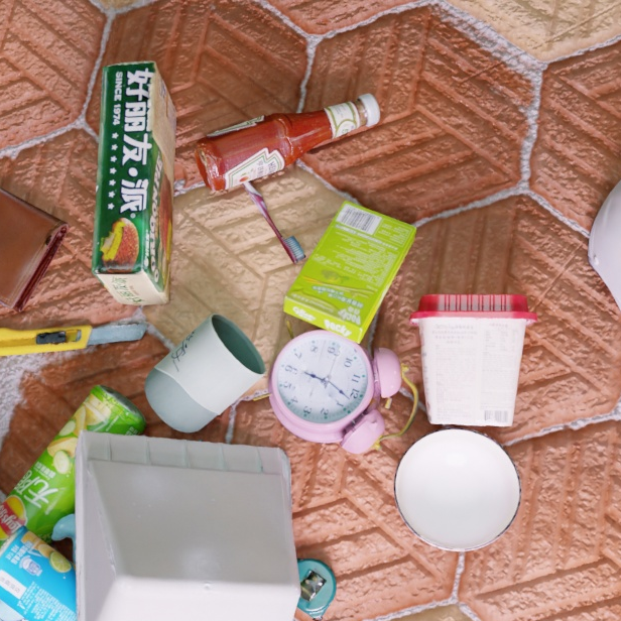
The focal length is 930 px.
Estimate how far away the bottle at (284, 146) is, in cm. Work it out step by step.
Endpoints: (197, 169), (377, 103)
Actual size ≈ 21.0 cm
Size in pixels = √((377 − 197)² + (169 − 103)²) = 192 px
Distance = focal length × actual size / size in pixels = 930 × 21.0 / 192 = 101.7 cm
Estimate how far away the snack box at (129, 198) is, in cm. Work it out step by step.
Endpoints: (143, 61), (129, 305)
Actual size ≈ 26.6 cm
Size in pixels = √((143 − 129)² + (305 − 61)²) = 244 px
Distance = focal length × actual size / size in pixels = 930 × 26.6 / 244 = 101.4 cm
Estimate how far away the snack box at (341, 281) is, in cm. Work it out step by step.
Endpoints: (378, 212), (319, 327)
Actual size ≈ 13.3 cm
Size in pixels = √((378 − 319)² + (327 − 212)²) = 129 px
Distance = focal length × actual size / size in pixels = 930 × 13.3 / 129 = 95.9 cm
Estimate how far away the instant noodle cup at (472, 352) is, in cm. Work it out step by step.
Endpoints: (472, 294), (472, 426)
Actual size ≈ 13.0 cm
Size in pixels = 426 − 294 = 132 px
Distance = focal length × actual size / size in pixels = 930 × 13.0 / 132 = 91.6 cm
